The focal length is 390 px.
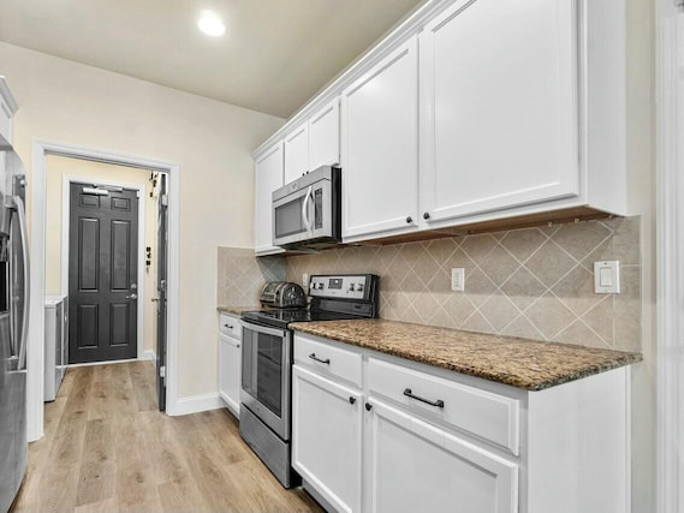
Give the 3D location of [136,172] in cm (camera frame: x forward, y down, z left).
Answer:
(486, -108, 264)

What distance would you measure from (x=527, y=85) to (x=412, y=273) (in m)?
1.10

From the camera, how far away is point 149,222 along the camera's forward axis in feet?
16.3

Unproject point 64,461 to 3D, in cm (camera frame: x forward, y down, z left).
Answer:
(223, 122, 165)

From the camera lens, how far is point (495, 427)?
1.03m

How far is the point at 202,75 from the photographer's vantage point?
288 centimetres

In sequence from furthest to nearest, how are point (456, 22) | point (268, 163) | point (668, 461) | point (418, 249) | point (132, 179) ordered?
point (132, 179) → point (268, 163) → point (418, 249) → point (456, 22) → point (668, 461)

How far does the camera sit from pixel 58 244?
4.37 m

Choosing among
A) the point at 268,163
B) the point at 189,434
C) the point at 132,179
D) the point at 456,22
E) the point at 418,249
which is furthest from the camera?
the point at 132,179

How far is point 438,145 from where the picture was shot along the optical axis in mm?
1603

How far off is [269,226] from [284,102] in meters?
1.13

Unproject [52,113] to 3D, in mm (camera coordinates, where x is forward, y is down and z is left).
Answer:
(2605, -993, 2013)

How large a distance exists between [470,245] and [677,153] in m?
0.79

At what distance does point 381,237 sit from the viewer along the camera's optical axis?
1966mm

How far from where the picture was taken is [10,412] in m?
1.70

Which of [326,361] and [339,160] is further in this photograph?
[339,160]

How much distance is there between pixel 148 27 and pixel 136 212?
3.10 metres

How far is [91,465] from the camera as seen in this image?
220cm

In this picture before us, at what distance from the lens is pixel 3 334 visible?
1.58 m

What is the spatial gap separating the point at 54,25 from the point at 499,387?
306 centimetres

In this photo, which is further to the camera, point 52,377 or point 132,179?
point 132,179

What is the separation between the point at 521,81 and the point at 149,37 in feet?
7.47
